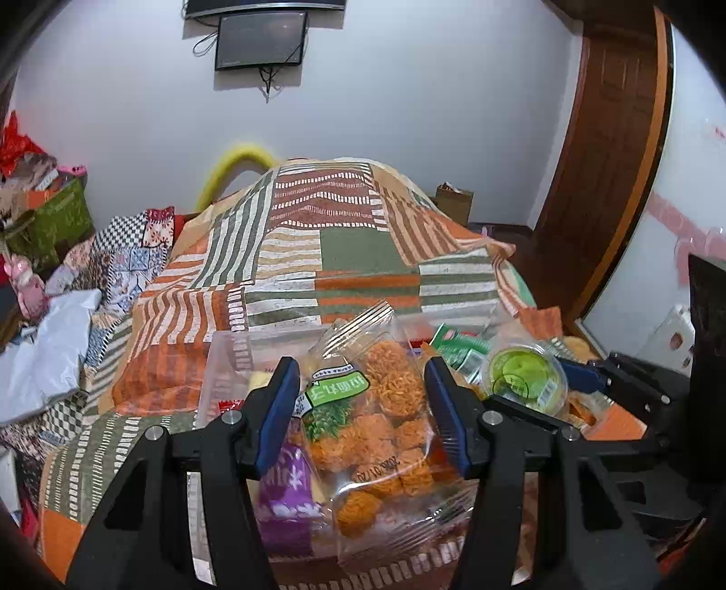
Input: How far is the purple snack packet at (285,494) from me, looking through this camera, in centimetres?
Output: 8.7 centimeters
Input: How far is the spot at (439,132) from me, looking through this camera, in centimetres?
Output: 136.5 centimeters
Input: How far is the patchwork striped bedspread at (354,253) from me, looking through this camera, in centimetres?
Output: 37.1 centimeters
